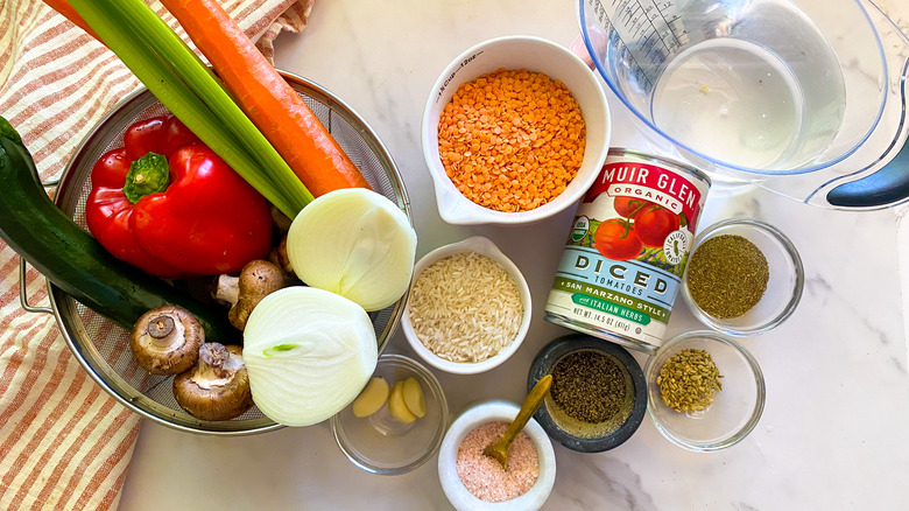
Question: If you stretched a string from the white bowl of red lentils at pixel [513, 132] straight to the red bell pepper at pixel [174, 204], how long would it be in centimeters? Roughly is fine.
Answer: I get 20 centimetres.

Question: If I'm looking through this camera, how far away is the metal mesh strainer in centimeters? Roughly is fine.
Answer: About 52 centimetres from the camera.

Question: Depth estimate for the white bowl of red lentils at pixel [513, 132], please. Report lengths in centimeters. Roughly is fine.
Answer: The camera is 53 centimetres from the white bowl of red lentils at pixel [513, 132].

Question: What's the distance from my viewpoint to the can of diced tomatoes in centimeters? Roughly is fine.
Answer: Maybe 51 centimetres.

